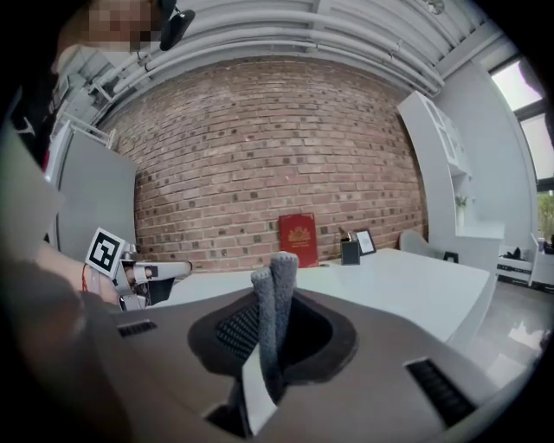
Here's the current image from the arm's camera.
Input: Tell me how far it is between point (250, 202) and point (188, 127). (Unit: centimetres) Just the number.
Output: 69.4
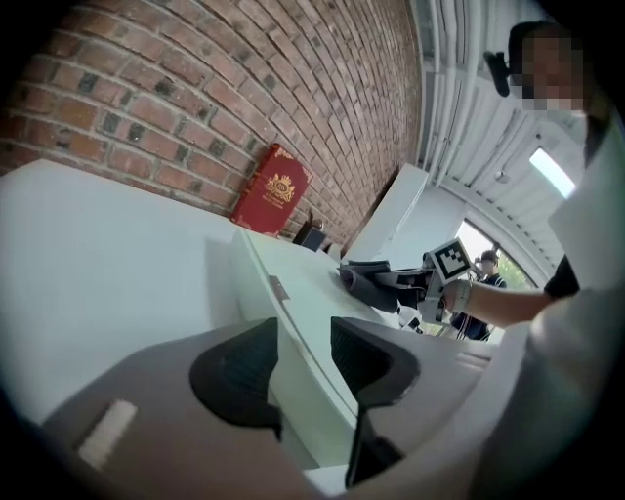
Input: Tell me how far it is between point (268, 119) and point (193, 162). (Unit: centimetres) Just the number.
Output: 23.9
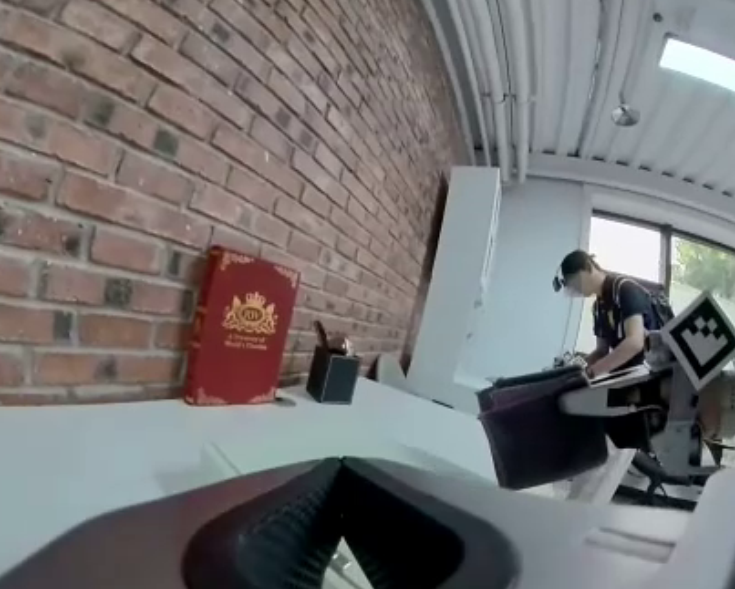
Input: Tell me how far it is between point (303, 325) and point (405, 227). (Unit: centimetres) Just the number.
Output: 72.4
